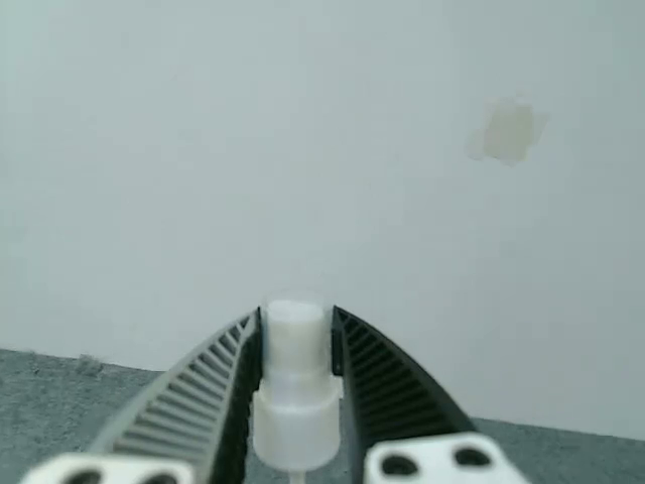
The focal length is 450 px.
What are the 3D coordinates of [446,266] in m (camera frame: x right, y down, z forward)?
(0.139, 0.023, 0.504)

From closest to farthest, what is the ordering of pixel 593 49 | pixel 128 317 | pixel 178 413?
pixel 178 413, pixel 593 49, pixel 128 317

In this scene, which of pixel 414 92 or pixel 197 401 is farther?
pixel 414 92

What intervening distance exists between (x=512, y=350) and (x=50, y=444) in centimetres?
49.4

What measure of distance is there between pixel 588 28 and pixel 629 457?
1.558 feet

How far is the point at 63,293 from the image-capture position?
53.1 centimetres

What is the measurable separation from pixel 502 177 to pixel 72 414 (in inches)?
18.73

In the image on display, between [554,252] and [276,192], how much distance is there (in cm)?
29.9

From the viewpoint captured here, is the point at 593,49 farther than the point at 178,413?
Yes

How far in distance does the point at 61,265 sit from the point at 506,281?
500 millimetres

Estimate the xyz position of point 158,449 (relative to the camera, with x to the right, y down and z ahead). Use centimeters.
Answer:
(-2.8, 3.4, 7.7)

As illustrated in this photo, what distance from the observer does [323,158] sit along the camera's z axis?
0.46m

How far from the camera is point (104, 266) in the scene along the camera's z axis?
52.0cm

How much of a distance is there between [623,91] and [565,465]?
1.272 ft

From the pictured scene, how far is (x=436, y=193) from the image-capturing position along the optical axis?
1.514 ft

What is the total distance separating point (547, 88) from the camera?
1.326 feet

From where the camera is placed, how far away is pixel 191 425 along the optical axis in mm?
83

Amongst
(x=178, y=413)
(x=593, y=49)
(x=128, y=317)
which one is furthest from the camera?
(x=128, y=317)

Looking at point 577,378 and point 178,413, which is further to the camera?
point 577,378

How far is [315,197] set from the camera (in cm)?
47.8

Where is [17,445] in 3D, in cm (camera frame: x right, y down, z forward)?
(-26.5, 17.4, 39.4)

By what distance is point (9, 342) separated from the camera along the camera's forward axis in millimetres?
547

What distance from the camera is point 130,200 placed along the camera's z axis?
19.33 inches
